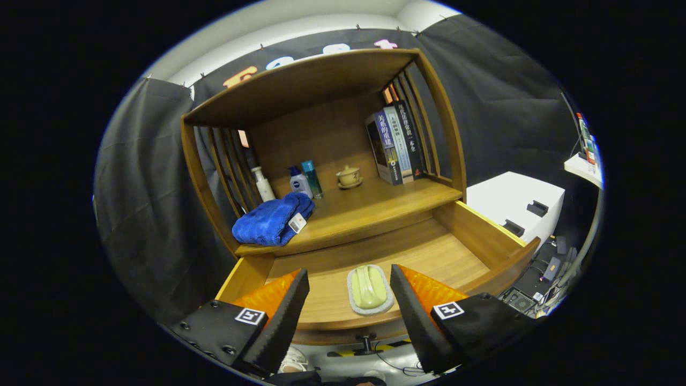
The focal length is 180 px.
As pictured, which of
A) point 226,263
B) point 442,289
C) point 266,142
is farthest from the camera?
point 226,263

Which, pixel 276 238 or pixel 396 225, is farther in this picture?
pixel 396 225

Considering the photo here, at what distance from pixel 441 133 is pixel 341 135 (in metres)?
0.693

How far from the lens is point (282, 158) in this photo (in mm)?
624

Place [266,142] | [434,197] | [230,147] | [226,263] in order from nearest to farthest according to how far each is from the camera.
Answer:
[434,197] → [230,147] → [266,142] → [226,263]

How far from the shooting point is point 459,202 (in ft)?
1.080

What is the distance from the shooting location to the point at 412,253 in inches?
14.53

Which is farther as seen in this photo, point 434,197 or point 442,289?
point 434,197

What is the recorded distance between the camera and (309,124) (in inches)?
23.28

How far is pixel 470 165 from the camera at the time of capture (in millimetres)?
940

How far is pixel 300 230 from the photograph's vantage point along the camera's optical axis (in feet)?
1.225

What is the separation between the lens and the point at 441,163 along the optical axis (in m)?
0.979

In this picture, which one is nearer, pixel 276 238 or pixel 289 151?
pixel 276 238

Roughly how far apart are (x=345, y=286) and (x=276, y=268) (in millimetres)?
225

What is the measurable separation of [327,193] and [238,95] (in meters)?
0.470

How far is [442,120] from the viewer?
11.56 inches

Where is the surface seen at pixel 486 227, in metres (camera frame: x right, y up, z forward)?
(0.252, -0.056, 0.243)

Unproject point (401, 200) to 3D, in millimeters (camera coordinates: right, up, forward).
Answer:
(123, -1, 388)

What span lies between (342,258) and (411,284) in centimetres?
34.0

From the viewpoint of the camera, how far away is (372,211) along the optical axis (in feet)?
1.233

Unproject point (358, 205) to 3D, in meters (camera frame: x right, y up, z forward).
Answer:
(0.026, -0.014, 0.435)

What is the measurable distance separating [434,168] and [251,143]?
0.638 m

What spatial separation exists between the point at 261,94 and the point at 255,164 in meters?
0.324
